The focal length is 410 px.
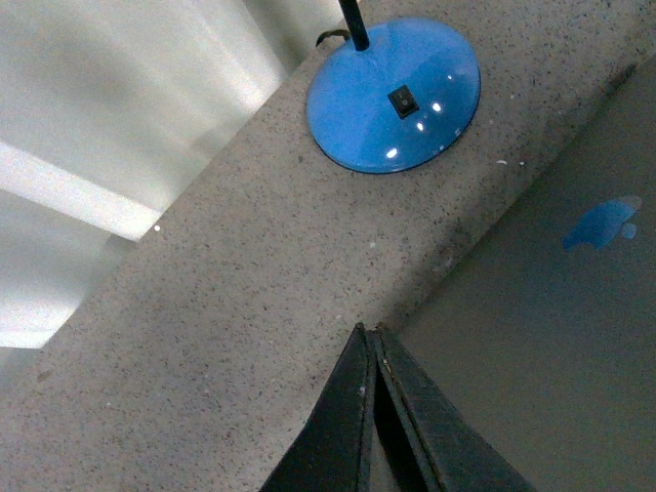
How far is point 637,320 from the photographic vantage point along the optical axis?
223 mm

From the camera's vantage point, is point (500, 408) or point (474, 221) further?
point (474, 221)

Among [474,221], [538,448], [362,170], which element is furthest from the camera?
[362,170]

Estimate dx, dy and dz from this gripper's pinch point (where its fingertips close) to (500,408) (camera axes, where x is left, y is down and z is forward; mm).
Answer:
(-91, 69, 132)

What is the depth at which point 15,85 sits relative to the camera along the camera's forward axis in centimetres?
25.8

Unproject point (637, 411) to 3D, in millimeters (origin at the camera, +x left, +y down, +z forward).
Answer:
(-160, 82, 210)

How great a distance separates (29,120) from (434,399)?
310mm

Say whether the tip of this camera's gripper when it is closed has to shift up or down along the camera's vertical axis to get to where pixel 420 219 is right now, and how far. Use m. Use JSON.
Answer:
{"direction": "up", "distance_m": 0.045}

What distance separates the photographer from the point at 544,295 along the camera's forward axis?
0.803 feet

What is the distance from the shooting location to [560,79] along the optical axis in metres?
0.291

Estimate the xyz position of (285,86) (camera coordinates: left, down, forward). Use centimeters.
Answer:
(3.9, -15.5, 38.2)

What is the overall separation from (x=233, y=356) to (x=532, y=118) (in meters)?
0.282

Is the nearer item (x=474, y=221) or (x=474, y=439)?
(x=474, y=439)

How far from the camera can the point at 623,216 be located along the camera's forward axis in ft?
0.796

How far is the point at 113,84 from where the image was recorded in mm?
317

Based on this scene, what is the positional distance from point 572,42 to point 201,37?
10.82 inches

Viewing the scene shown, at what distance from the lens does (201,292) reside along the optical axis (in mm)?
344

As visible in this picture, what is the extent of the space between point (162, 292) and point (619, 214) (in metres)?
0.346

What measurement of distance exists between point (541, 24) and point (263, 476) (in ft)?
1.280

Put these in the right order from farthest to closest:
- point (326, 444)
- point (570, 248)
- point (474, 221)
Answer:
1. point (474, 221)
2. point (570, 248)
3. point (326, 444)

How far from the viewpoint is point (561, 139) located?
0.278 meters

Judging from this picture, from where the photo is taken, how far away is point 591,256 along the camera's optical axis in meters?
0.242

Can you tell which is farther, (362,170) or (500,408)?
(362,170)

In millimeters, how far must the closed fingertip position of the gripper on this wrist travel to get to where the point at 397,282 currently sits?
191

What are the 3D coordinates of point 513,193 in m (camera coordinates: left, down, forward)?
(-0.127, -0.041, 0.279)

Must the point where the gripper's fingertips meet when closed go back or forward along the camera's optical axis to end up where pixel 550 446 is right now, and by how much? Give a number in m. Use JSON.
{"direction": "forward", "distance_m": 0.117}

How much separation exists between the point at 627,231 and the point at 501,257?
2.80 inches
